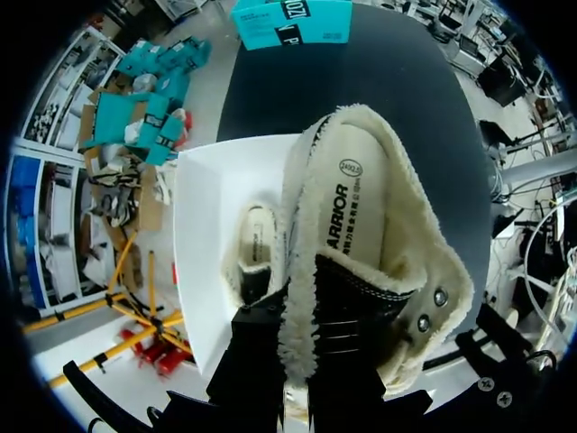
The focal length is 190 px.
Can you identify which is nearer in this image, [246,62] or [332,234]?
[332,234]

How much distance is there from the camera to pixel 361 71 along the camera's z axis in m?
0.337

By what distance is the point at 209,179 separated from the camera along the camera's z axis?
1.073 ft

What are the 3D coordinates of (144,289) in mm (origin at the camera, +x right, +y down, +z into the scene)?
(-1323, 597, 1233)

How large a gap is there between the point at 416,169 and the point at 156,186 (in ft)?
5.281

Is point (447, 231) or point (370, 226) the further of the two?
point (447, 231)

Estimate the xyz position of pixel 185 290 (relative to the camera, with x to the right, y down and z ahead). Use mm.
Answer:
(-165, 104, 244)

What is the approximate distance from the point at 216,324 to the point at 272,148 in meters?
0.339

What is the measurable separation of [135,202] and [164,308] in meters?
0.908

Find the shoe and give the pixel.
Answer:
(361,271)

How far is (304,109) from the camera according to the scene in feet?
1.143

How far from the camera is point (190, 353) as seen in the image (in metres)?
1.076

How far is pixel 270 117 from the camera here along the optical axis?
35.5cm

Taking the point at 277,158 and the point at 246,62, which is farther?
the point at 246,62

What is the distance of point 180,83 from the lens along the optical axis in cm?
109.0

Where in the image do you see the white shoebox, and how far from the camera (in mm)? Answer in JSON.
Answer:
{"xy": [202, 226], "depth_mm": 310}

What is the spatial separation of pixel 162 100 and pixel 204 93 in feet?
1.396

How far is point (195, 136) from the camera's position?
1.167 m

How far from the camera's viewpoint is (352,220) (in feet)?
0.444
